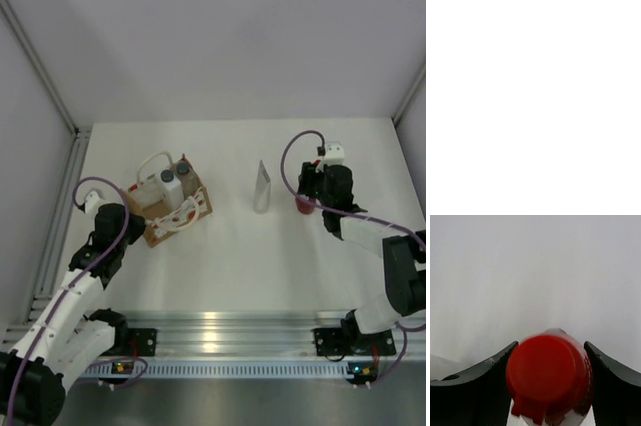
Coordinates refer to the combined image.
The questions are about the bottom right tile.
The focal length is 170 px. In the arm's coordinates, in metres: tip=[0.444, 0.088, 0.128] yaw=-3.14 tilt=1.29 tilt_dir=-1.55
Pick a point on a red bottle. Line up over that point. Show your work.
Red bottle: pixel (544, 375)
Spot straight below the gripper: (557, 366)
Offset right in the picture ≈ 0.004 m
Offset up in the picture ≈ -0.033 m
Picture right, in the arm's axes = (cos(yaw), sin(yaw)) = (cos(-3.14), sin(-3.14)) = (-1.000, -0.002)
Picture up, in the arm's axes = (-sin(yaw), cos(yaw)) = (0.002, -1.000)
Move = offset right × picture right + offset up × picture up = 0.004 × (-1.000, -0.002) + (-0.033) × (0.002, -1.000) = (-0.004, 0.033) m
Target = tip + move = (0.444, 0.088) + (-0.004, 0.033) = (0.440, 0.121) m
Length of the move = √((-0.004)² + 0.033²) = 0.033 m
Already lined up (within 0.02 m)? 0.033 ≥ 0.02, so no
